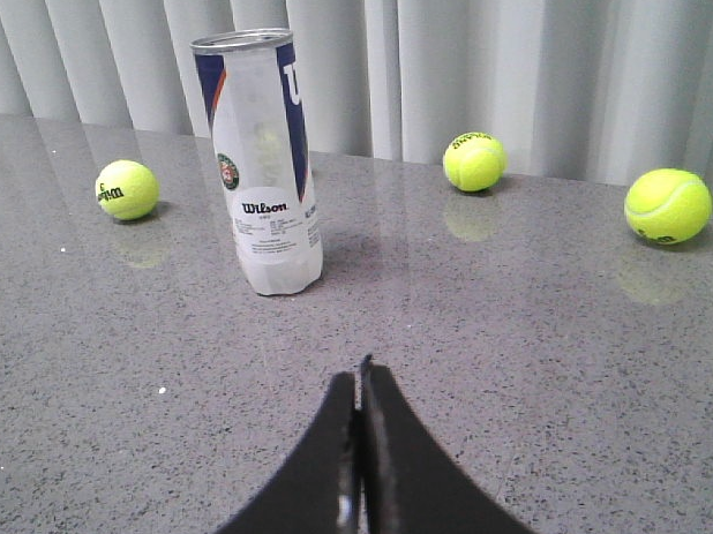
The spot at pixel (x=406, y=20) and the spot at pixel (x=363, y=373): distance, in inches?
24.9 inches
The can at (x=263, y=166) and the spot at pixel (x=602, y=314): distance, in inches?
11.0 inches
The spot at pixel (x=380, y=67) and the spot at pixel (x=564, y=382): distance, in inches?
18.9 inches
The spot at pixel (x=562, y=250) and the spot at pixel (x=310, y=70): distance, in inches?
17.0 inches
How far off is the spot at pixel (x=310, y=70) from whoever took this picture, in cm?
76.9 centimetres
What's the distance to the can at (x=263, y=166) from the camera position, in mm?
419 millimetres
